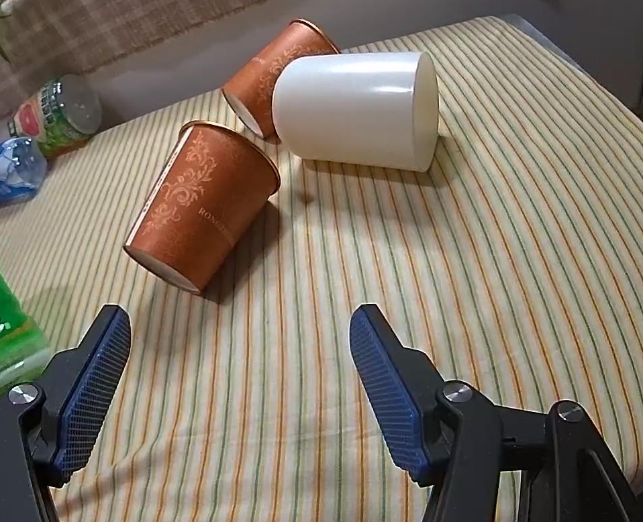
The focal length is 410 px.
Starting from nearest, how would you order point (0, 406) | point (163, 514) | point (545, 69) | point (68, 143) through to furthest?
point (0, 406), point (163, 514), point (545, 69), point (68, 143)

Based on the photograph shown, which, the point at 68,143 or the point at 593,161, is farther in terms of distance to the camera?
the point at 68,143

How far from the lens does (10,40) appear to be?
321mm

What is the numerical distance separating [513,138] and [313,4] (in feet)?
0.857

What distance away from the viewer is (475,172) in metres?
0.243

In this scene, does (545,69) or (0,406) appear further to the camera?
(545,69)

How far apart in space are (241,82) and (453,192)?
0.559 feet

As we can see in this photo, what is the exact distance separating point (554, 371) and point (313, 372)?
11.6 centimetres

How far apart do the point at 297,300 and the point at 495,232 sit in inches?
4.56

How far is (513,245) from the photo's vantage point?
8.17 inches

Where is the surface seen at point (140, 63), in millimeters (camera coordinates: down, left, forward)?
(-220, 197, 390)

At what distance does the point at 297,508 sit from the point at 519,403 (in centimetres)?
10.4

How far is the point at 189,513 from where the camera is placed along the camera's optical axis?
0.522 feet

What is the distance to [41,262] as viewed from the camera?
0.290 m

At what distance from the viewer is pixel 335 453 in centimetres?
16.8

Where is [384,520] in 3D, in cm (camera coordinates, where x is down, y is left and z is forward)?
(10.8, -3.1, 14.6)

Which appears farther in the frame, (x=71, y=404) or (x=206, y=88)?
(x=206, y=88)

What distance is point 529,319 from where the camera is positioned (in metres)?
0.182

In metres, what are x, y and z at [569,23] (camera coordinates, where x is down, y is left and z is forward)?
(-0.295, -0.359, 0.420)

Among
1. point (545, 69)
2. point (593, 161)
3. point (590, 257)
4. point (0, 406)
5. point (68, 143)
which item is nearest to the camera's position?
point (0, 406)

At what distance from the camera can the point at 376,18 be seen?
1.291ft

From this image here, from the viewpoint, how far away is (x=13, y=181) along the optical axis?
0.333 meters

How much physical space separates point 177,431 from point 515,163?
249mm
